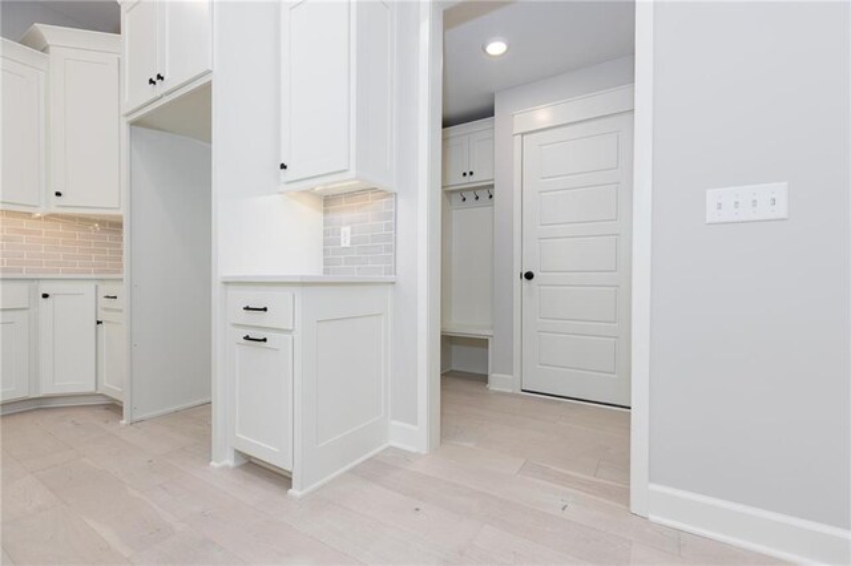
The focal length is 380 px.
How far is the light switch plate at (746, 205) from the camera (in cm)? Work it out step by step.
Opposite edges: (705, 205), (788, 200)
Real size ≈ 27.4 cm
Size in the image = √((788 - 705)² + (205 - 200)²) = 83 px
Depth = focal length · real size / size in the image = 380 · 27.4 / 83 = 125.4 cm
